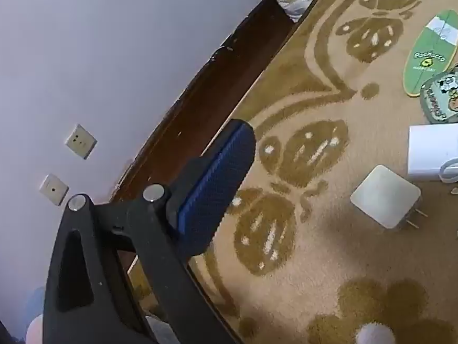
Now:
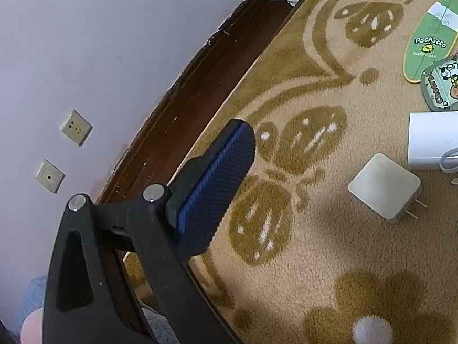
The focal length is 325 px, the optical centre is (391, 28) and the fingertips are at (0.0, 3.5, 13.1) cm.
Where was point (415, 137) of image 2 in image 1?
[415, 149]
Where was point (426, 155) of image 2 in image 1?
[426, 166]
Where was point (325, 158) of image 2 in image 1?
[327, 171]
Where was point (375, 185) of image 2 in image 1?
[376, 195]
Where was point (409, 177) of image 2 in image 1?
[410, 187]
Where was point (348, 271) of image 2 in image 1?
[350, 279]
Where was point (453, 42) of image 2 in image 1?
[451, 56]
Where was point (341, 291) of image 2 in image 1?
[344, 299]
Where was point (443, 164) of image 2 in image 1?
[442, 175]
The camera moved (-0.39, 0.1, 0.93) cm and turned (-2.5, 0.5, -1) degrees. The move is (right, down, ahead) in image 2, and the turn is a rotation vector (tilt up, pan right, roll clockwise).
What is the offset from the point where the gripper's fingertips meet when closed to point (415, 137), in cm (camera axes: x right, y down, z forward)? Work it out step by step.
Match in image 1: (415, 149)
Lens distortion: small
Corrected for the turn = (415, 149) rotated by (2.5, -0.5, 1) degrees = (410, 133)
Parallax in x = 410 - 415 = -5 px, too small to triangulate
Estimated depth ≈ 27.8 cm
Right of the camera ≈ 2.1 cm
Down from the camera ≈ 9.7 cm
Offset = (right, down, depth) - fingertips = (2.1, 9.7, 27.8) - (0.0, 3.5, 13.1) = (2.1, 6.2, 14.7) cm
Would closing now pinch that exact spot? no
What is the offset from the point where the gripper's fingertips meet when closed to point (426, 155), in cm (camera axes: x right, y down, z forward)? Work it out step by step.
Match in image 1: (426, 166)
Lens distortion: too large to triangulate
Estimated depth ≈ 26.3 cm
Right of the camera ≈ 3.0 cm
Down from the camera ≈ 10.9 cm
Offset = (right, down, depth) - fingertips = (3.0, 10.9, 26.3) - (0.0, 3.5, 13.1) = (3.0, 7.4, 13.2) cm
Would closing now pinch that exact spot? no
